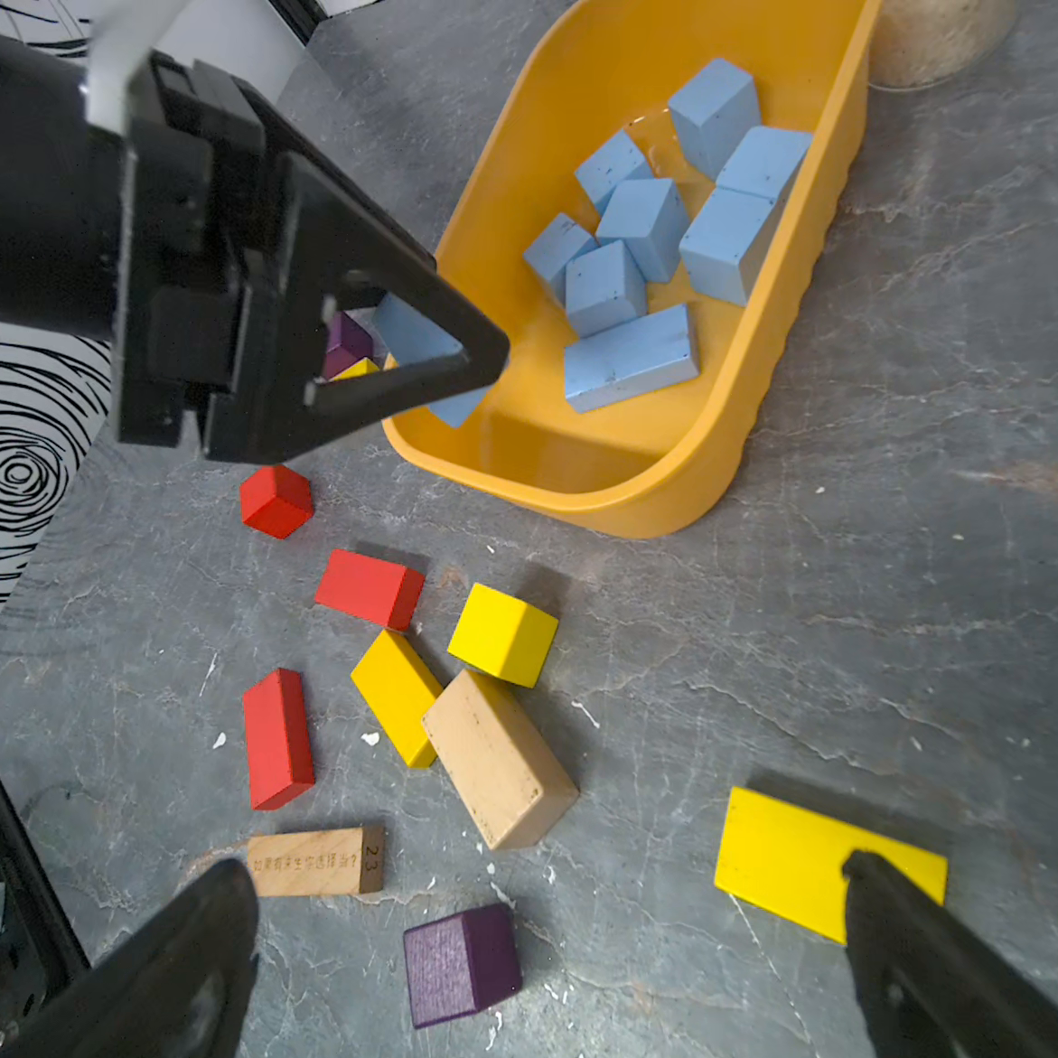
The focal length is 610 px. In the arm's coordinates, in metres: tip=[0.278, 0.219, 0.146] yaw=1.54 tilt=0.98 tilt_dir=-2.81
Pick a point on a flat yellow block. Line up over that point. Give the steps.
Flat yellow block: pixel (788, 855)
Going straight down, the gripper lands at: (730, 862)
Offset right in the picture ~ 0.018 m
Offset up in the picture ~ 0.002 m
Picture right, in the arm's axes = (cos(yaw), sin(yaw)) = (cos(1.54), sin(1.54)) = (0.031, 1.000)
Picture up, in the arm's axes = (-sin(yaw), cos(yaw)) = (-1.000, 0.031)
Move = offset right * picture right + offset up * picture up = 0.018 * (0.031, 1.000) + 0.002 * (-1.000, 0.031) = (-0.001, 0.018) m
Goal = tip + move = (0.278, 0.219) + (-0.001, 0.018) = (0.277, 0.237) m
Length of the move = sqrt((-0.001)**2 + 0.018**2) = 0.018 m
Already lined up (within 0.02 m)? 0.018 < 0.02, so yes
